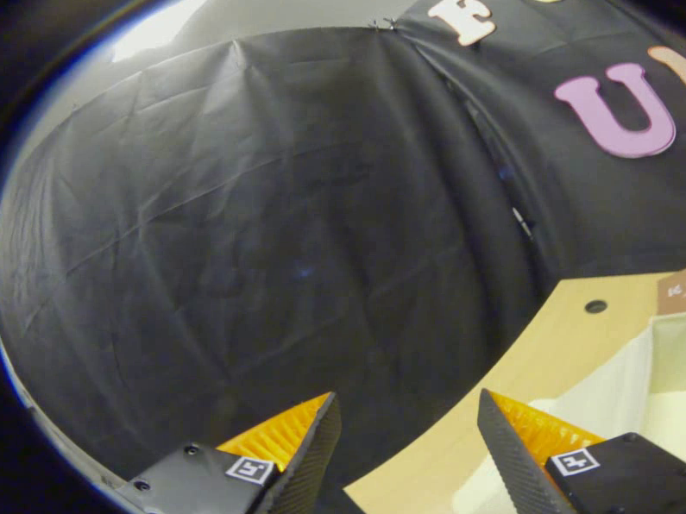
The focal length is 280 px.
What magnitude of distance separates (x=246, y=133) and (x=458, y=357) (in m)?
0.879

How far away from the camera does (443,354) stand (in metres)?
0.664

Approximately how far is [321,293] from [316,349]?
13.9 centimetres

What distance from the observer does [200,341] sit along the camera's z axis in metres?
0.515

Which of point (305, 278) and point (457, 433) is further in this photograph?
point (305, 278)

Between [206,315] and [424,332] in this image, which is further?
[424,332]

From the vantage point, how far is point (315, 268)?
61.2cm

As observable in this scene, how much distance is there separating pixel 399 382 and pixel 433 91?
1052 millimetres

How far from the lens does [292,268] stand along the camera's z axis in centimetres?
59.9

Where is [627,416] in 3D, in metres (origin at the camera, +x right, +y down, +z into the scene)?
(0.397, 0.263, 0.179)

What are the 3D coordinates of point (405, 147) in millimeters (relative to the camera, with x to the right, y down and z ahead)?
(156, -360, 732)

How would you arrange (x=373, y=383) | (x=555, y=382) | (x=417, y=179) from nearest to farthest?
(x=555, y=382)
(x=373, y=383)
(x=417, y=179)

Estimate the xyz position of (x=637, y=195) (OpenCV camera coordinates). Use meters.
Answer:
(0.772, -0.240, 0.439)

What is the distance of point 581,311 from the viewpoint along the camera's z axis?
46.4 centimetres

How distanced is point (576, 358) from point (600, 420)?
17.7cm

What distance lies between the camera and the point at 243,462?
0.063 metres

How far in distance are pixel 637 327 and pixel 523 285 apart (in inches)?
17.42

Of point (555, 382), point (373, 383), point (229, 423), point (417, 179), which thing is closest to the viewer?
point (555, 382)

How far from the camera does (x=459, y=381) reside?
2.169ft

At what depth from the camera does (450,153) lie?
784 mm

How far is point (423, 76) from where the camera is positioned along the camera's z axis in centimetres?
80.5

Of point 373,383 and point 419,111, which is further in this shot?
point 419,111

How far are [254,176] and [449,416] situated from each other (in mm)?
721
